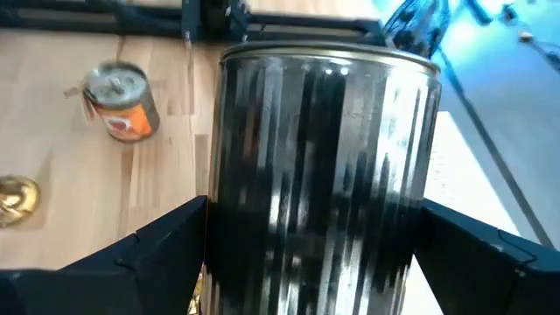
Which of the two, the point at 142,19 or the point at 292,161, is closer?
the point at 292,161

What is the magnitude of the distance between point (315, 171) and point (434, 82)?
4.3 cm

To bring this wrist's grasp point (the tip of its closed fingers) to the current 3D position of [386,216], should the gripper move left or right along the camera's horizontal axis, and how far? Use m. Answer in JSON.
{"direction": "right", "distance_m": 0.017}

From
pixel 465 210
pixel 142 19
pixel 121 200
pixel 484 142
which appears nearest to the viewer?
pixel 465 210

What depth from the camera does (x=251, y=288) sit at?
3.04 inches

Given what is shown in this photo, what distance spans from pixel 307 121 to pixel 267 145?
1.2 centimetres

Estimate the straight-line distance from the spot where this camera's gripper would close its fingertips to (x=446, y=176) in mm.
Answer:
263

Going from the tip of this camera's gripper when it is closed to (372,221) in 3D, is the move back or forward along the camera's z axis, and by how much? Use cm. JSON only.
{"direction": "back", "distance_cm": 3.4}

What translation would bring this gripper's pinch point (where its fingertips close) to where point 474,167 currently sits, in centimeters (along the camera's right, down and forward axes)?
(20.8, -0.7, 21.6)

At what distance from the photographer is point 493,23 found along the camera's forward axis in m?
2.56

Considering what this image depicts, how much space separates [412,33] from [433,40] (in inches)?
6.68

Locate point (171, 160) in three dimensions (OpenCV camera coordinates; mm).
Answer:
(-170, 5, 424)

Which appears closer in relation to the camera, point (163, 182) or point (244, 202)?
point (244, 202)

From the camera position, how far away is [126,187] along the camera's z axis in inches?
15.37

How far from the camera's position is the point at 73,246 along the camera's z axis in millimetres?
344

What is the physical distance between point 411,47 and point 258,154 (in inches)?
74.44

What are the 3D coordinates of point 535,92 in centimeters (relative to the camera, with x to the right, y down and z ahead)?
(195.0, -50.8, 218.4)

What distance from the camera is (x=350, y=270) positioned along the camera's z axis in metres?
0.07

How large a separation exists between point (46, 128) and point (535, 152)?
2.47 meters

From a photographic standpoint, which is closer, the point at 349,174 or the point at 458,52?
the point at 349,174

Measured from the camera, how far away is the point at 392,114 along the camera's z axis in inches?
2.85

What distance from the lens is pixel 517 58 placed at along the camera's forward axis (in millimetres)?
2362

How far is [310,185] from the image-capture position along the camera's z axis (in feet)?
0.24

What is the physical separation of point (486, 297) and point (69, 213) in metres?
0.44

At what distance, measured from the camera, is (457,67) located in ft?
7.05

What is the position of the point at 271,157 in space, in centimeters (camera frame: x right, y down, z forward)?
(-0.4, 0.0, 7.3)

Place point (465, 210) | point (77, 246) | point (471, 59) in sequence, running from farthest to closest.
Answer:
point (471, 59) → point (77, 246) → point (465, 210)
